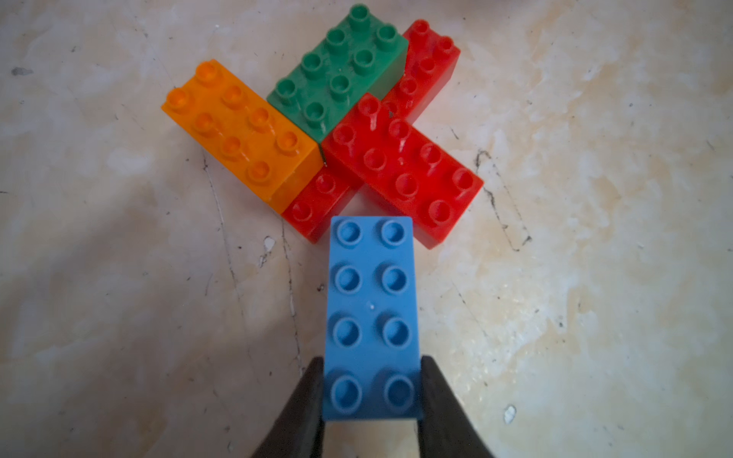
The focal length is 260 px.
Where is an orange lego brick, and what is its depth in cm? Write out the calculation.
Position in the image: (242, 131)
Edges: (186, 83), (305, 185)
Apparent size = √((305 − 186)² + (185 − 83)²) = 157 px
Actual size ≈ 6.4 cm
Distance = focal length × actual size ÷ apparent size = 260 × 6.4 ÷ 157 = 10.6 cm
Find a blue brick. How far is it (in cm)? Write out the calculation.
Position in the image: (372, 342)
Edges: (327, 318), (417, 316)
Apparent size = √((417 − 327)² + (318 − 316)²) = 90 px
Actual size ≈ 3.0 cm
Distance = focal length × actual size ÷ apparent size = 260 × 3.0 ÷ 90 = 8.7 cm
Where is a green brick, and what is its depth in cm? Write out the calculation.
Position in the image: (355, 64)
Edges: (296, 124), (393, 26)
Apparent size = √((393 − 296)² + (124 − 26)²) = 138 px
Actual size ≈ 6.0 cm
Distance = focal length × actual size ÷ apparent size = 260 × 6.0 ÷ 138 = 11.3 cm
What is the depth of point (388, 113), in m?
0.11
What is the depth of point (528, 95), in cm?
15.7
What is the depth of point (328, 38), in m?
0.11
